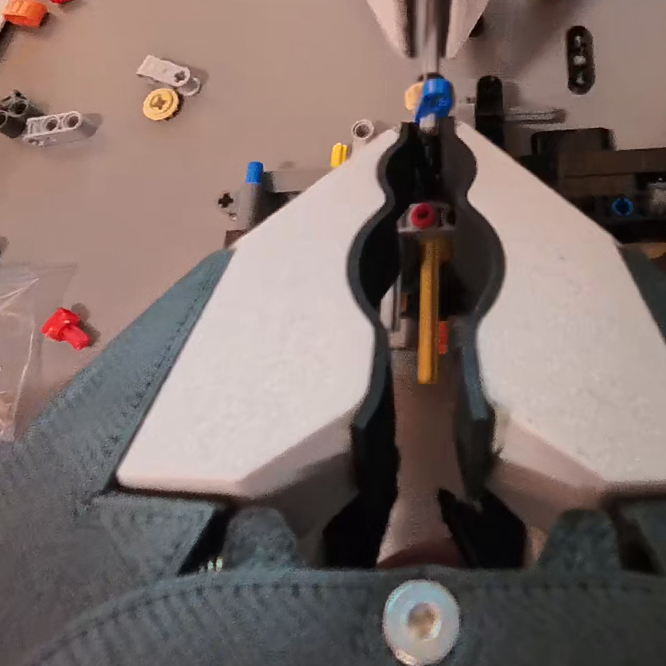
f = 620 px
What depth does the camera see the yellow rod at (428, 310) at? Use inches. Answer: 6.1 inches
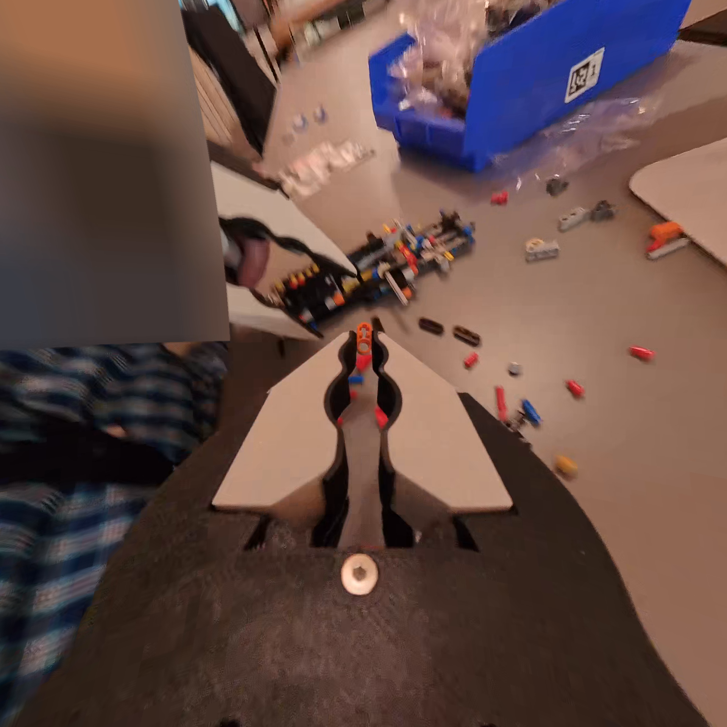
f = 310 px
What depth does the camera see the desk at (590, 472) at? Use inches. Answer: 6.1 inches
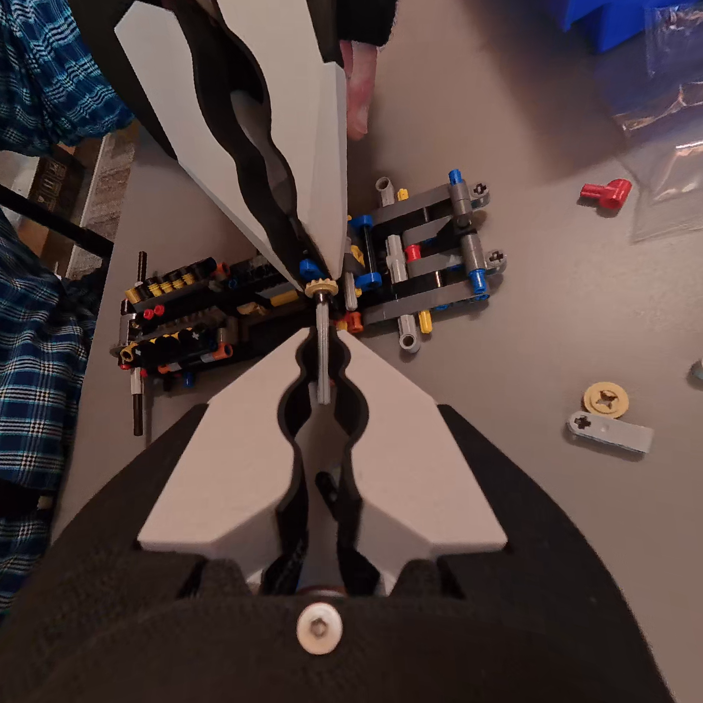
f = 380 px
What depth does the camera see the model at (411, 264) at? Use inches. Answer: 7.0 inches
